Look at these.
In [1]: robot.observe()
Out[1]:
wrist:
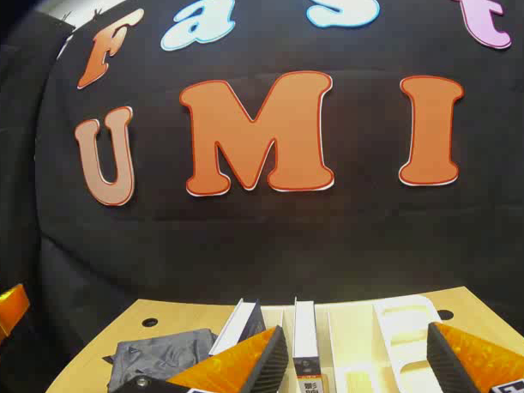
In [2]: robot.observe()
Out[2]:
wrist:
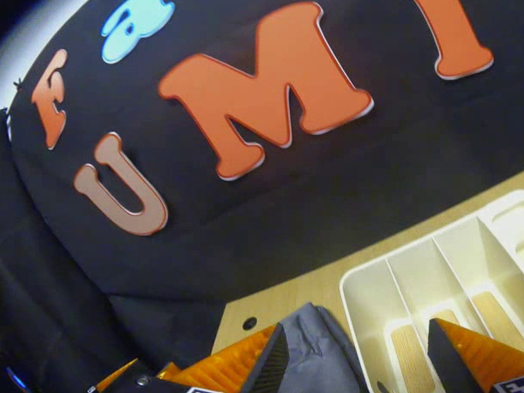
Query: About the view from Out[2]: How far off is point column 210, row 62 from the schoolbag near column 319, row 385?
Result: around 72.0 cm
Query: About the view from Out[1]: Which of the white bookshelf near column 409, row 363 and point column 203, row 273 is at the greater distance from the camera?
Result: point column 203, row 273
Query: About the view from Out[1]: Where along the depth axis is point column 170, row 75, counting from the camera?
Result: around 72.3 cm
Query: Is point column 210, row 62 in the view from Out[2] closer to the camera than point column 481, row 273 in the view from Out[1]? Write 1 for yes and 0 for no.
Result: 1
